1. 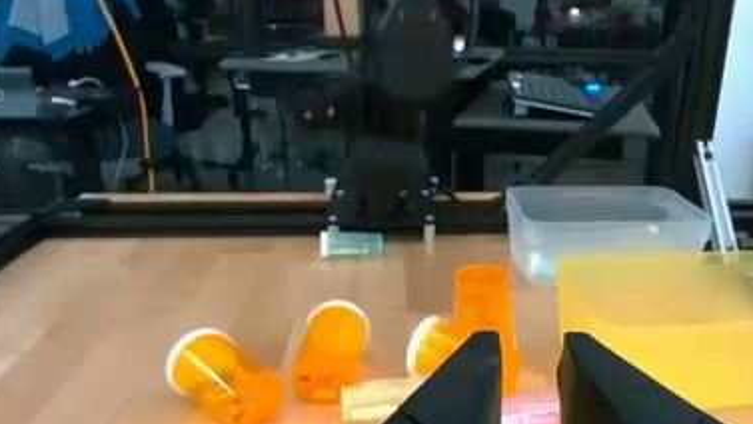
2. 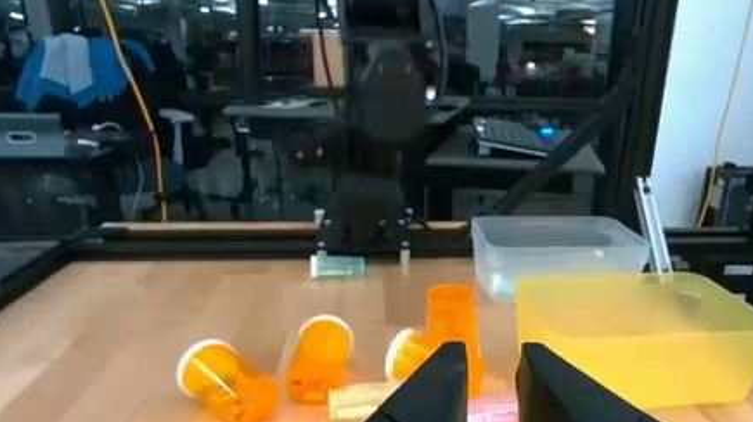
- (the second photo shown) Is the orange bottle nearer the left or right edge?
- Left.
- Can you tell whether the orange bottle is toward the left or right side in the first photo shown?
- Left.
